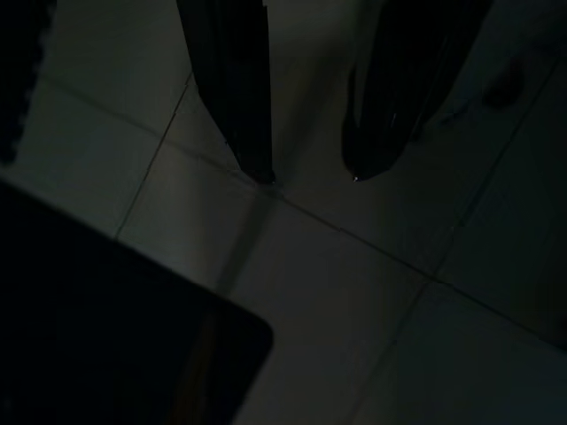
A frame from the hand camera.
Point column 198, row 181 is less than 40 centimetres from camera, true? no
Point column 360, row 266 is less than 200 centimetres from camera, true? yes
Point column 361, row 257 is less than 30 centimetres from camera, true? no
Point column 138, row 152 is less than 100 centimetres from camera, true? yes
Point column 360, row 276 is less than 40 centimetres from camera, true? no
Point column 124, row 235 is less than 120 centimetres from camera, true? yes
